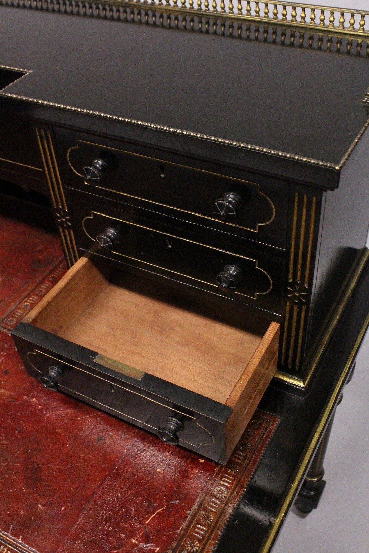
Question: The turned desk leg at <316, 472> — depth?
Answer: Maybe 1372 millimeters.

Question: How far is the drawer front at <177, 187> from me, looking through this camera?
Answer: That's 992 millimeters.

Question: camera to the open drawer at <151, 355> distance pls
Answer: Estimated at 1121 millimeters.

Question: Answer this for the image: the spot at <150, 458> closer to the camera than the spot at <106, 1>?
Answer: yep

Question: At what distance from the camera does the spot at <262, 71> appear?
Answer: Roughly 1043 millimeters from the viewpoint.

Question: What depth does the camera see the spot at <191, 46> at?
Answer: Close to 1112 millimeters.

